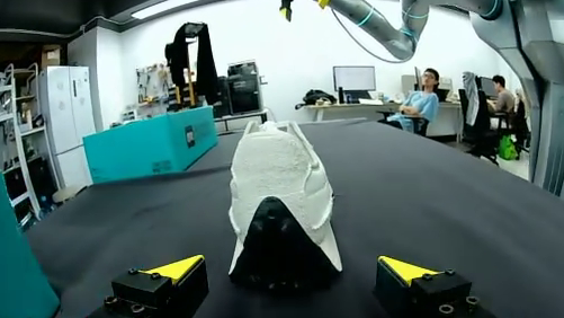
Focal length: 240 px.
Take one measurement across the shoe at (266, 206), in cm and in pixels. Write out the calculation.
Actual size ≈ 7.1 cm
Endpoints: (231, 206), (332, 206)
Size in pixels = 332 - 231 = 101 px
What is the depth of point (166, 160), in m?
0.484
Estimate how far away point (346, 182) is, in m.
0.365
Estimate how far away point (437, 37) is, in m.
2.923
